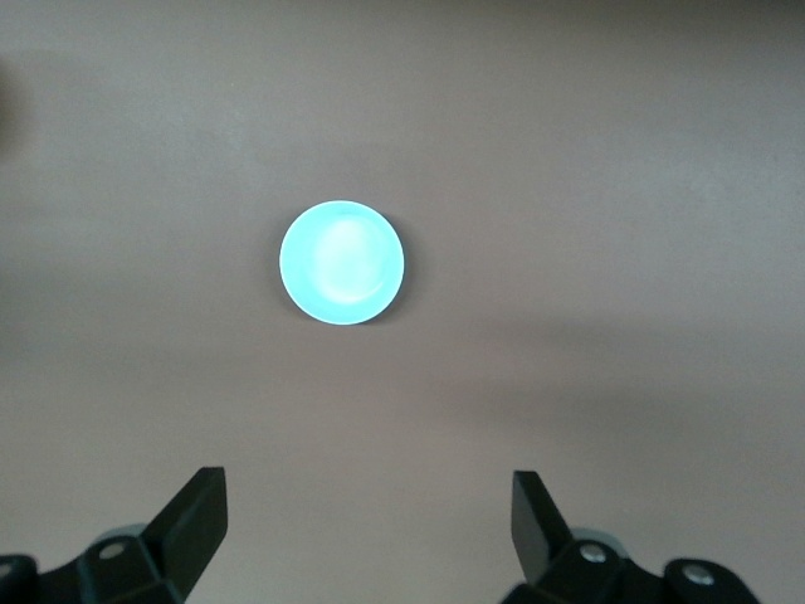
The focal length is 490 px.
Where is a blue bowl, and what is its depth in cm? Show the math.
Location: (341, 263)
Opposite edges: (279, 262), (404, 262)
Apparent span = 404 - 279 = 125 px
Physical span ≈ 12.2 cm
Distance = focal length × physical span / apparent span = 490 × 12.2 / 125 = 47.8 cm
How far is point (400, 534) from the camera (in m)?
0.561
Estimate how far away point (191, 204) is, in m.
0.502
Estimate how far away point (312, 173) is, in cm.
49.4
